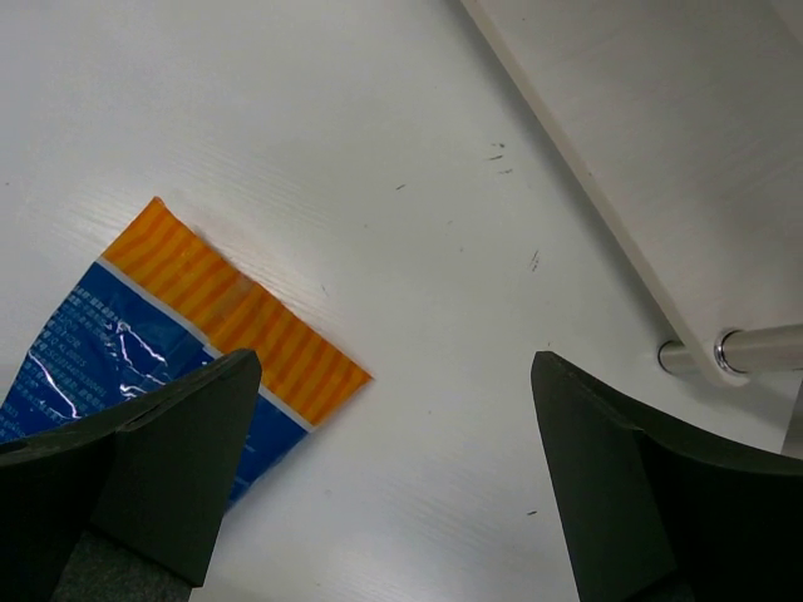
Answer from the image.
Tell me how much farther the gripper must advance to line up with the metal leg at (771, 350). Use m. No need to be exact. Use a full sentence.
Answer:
Along where the gripper points, the separation between its tips and the metal leg at (771, 350) is 0.07 m.
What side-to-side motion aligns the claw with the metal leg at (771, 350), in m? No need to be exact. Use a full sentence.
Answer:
Measured sideways from the fingers, the position of the metal leg at (771, 350) is 0.21 m to the right.
